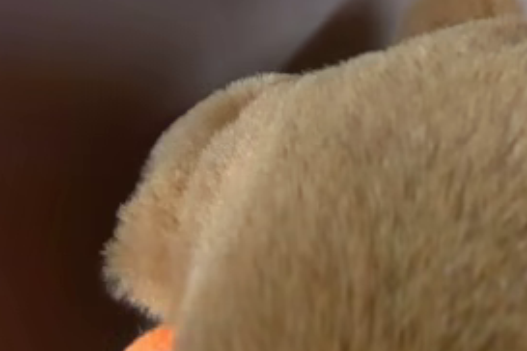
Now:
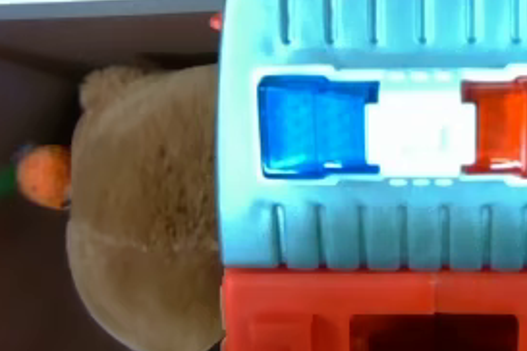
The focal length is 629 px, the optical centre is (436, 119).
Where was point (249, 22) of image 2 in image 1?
moved
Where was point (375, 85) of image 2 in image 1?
moved
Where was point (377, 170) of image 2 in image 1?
moved
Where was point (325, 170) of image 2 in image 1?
moved
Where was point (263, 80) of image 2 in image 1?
moved
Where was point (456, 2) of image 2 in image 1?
moved
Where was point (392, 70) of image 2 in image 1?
moved
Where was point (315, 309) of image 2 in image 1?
moved
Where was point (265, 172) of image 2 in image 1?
moved
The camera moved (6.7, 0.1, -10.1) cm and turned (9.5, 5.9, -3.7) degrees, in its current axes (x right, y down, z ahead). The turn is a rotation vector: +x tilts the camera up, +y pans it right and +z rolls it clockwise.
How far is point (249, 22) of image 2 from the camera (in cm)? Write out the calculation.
Same point in image 1: it moved, so can't triangulate
Estimated depth ≈ 6.7 cm
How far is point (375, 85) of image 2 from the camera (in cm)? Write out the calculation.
Same point in image 1: it moved, so can't triangulate
Estimated depth ≈ 6.6 cm
